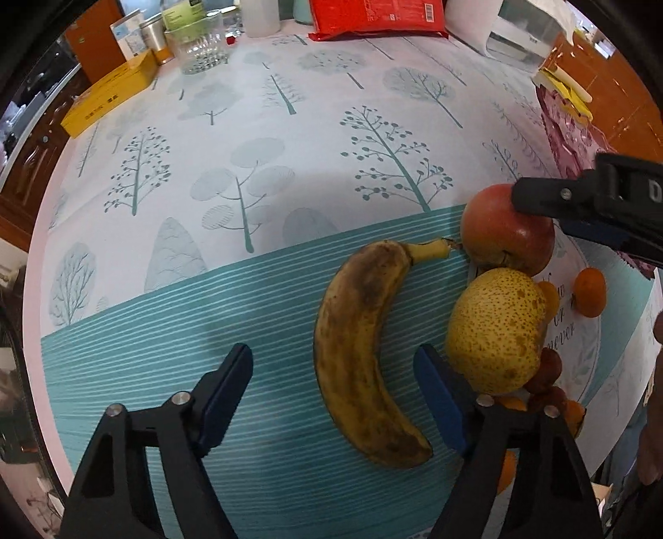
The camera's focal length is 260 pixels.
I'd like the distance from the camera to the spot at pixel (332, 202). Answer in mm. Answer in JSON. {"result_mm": 172}
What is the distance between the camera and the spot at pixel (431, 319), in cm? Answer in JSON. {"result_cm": 15.3}
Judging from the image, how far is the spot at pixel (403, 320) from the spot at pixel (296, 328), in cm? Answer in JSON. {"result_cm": 6.5}
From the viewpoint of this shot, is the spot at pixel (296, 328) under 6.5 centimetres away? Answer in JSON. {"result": false}
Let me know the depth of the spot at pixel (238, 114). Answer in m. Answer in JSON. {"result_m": 0.198}
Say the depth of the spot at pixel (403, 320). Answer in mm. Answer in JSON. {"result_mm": 152}
